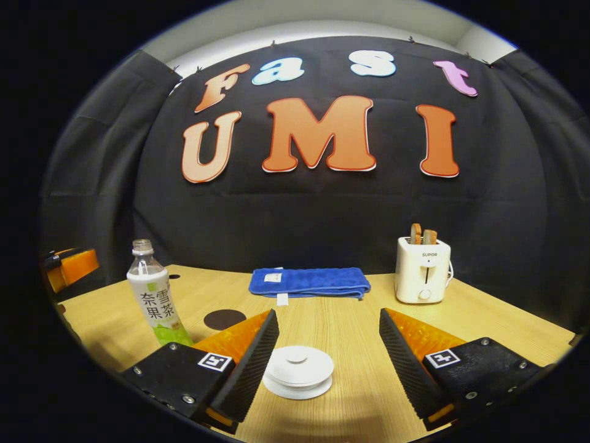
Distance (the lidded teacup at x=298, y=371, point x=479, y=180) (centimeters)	91.0
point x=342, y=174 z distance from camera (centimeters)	63.3
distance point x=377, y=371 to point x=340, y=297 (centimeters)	32.5
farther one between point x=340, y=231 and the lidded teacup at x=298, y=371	point x=340, y=231
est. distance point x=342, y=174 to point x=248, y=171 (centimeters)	33.8
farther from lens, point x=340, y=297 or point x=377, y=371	point x=340, y=297
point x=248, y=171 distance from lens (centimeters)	69.4
